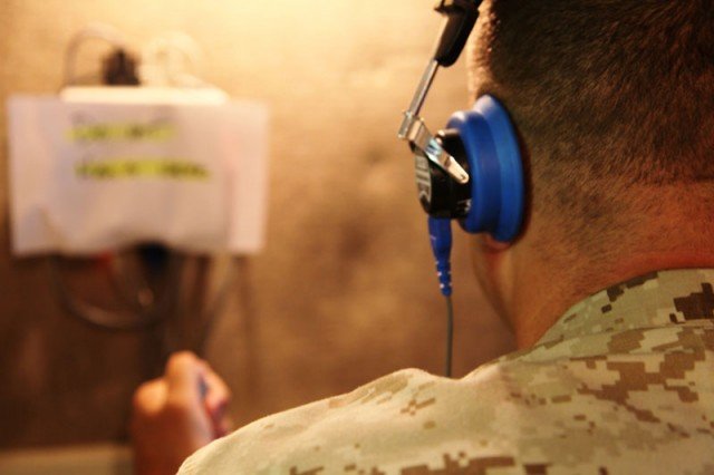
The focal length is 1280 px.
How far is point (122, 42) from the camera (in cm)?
117.8
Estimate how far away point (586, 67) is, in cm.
76.1
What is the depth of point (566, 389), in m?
0.705
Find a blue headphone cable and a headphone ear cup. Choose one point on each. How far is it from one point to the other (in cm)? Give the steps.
Blue headphone cable: at (444, 275), depth: about 90.2 cm
Headphone ear cup: at (492, 170), depth: about 78.9 cm
Offset across the image: about 7.2 cm
Depth offset = 90.2 - 78.9 = 11.3 cm
Distance = sqrt(offset across the image^2 + depth offset^2) = sqrt(7.2^2 + 11.3^2) = 13.4 cm
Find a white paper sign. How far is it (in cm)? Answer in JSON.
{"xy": [135, 175], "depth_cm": 119.8}
